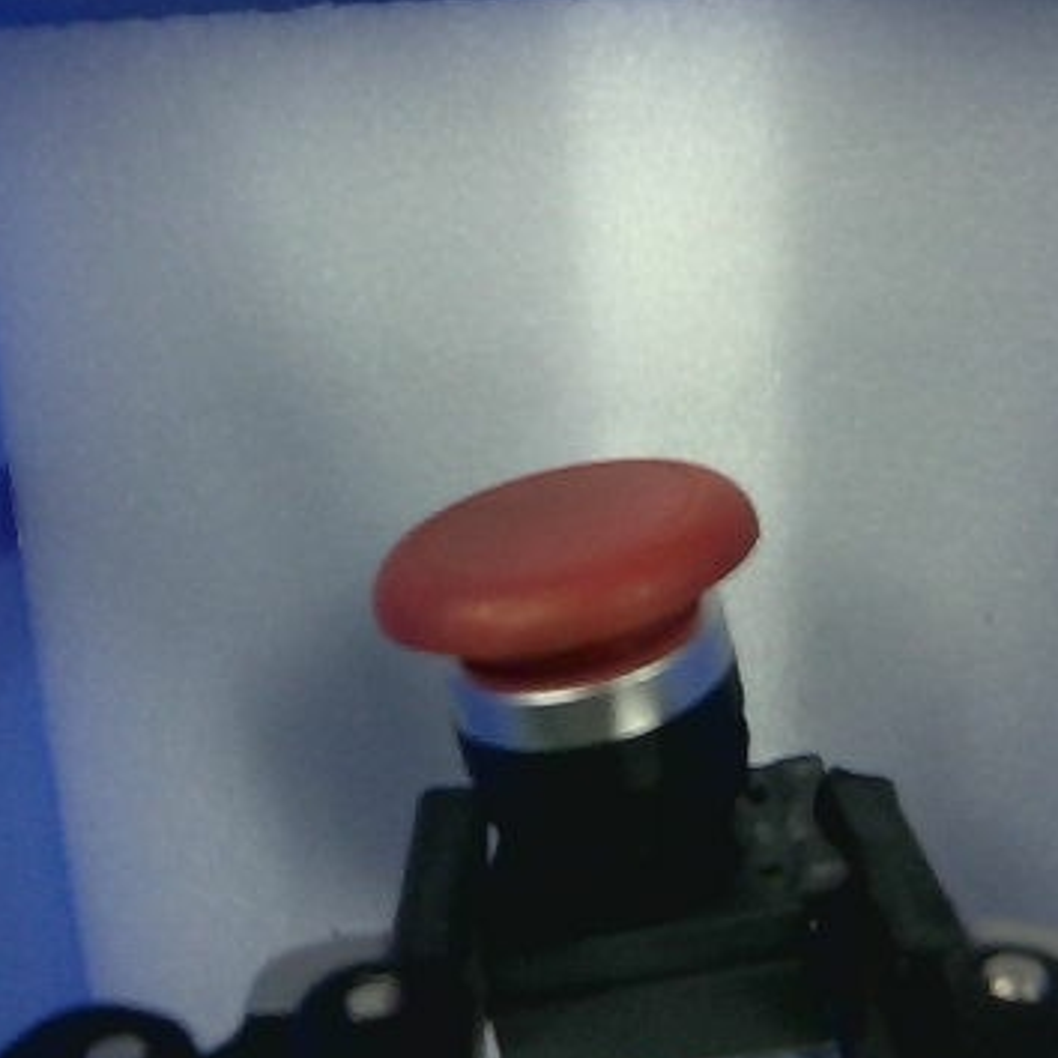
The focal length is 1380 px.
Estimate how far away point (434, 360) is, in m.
0.176
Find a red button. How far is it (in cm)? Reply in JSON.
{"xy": [566, 575], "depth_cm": 13.9}
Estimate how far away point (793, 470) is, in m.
0.177
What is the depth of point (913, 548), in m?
0.178
